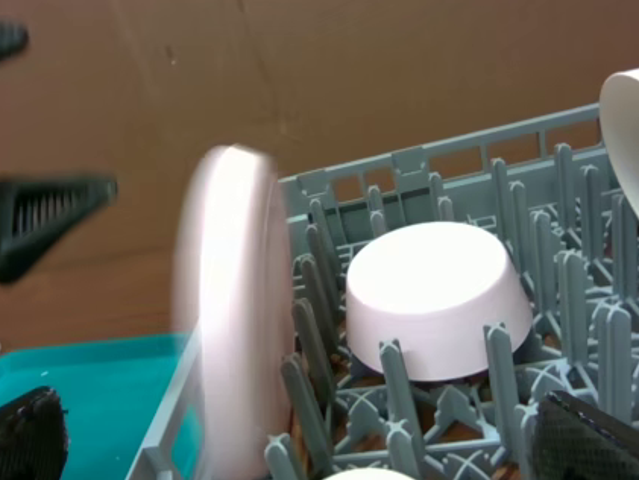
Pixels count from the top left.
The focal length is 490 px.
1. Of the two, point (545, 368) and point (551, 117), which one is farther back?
Point (551, 117).
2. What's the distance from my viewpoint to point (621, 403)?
10 in.
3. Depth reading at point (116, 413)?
15 in.
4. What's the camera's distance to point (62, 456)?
4 in.
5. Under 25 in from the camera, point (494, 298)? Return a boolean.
True
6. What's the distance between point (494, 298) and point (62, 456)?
9 in.
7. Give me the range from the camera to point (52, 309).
24 in.
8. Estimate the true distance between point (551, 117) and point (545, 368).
10 in.
